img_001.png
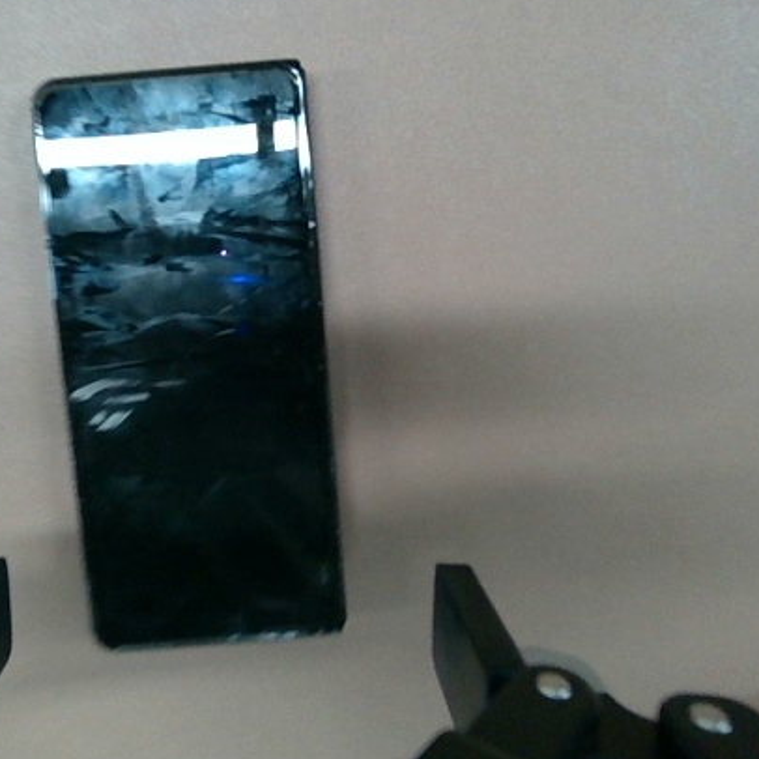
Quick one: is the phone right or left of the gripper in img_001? Left.
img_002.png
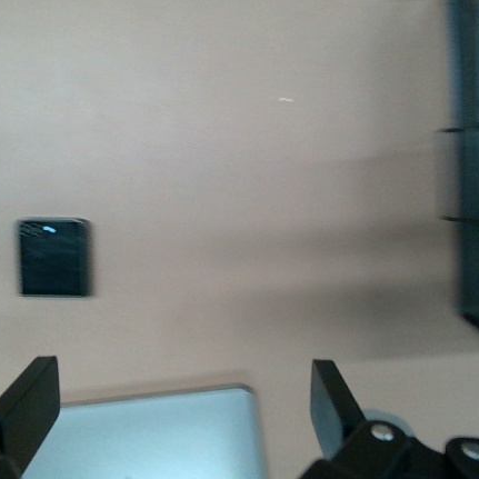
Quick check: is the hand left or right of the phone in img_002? Right.
